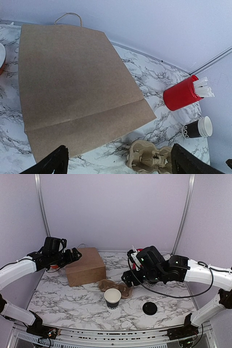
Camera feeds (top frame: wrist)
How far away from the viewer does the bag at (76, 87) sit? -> 212mm
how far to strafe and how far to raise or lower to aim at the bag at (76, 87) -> left 77mm, up 2mm
